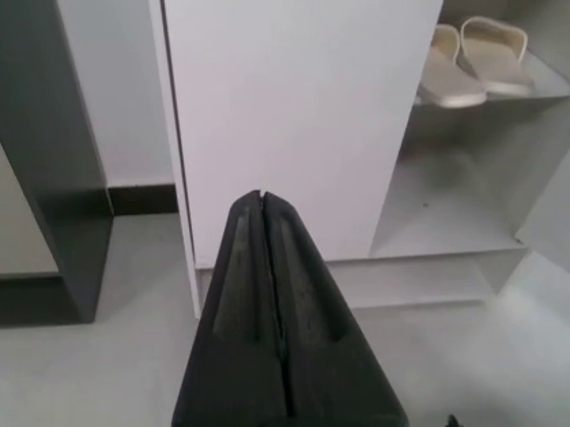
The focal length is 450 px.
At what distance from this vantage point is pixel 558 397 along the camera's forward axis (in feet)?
2.376

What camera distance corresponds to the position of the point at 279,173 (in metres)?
0.556

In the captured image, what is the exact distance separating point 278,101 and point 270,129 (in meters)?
0.036

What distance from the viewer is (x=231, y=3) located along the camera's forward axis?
411 millimetres

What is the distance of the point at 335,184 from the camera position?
58.2 cm

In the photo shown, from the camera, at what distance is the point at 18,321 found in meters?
0.709

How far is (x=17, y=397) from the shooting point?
2.068ft

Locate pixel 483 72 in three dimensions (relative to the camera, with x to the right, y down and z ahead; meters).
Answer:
(0.252, -0.180, 0.611)

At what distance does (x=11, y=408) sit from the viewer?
0.618 metres

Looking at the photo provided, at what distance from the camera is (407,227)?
0.741m

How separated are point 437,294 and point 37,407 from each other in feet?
2.246

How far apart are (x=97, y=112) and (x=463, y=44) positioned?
59.7 centimetres

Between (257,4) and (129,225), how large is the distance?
62.4 cm

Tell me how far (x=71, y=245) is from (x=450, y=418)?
0.621m

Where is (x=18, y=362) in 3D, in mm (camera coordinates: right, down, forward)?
(-437, 245, 670)

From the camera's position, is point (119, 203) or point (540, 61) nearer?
point (540, 61)

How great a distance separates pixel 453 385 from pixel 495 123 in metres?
0.429

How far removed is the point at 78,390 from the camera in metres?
0.647

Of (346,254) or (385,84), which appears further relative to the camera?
(346,254)

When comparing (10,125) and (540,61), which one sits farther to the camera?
(540,61)

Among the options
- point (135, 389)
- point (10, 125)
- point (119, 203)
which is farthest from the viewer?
point (119, 203)

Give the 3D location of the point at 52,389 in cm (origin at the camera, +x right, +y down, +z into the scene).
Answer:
(-36.3, 27.6, 64.4)

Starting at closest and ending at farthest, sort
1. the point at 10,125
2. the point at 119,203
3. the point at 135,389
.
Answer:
the point at 10,125 → the point at 135,389 → the point at 119,203
